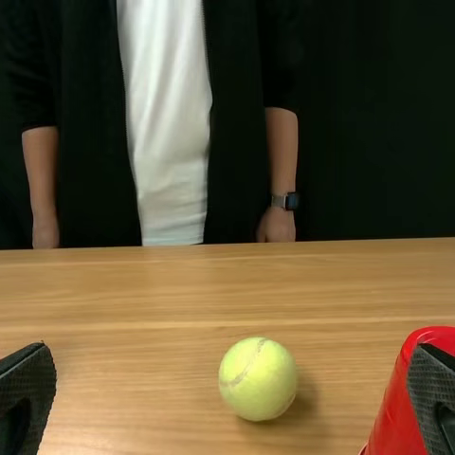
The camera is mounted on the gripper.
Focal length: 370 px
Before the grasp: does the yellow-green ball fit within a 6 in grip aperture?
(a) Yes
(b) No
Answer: a
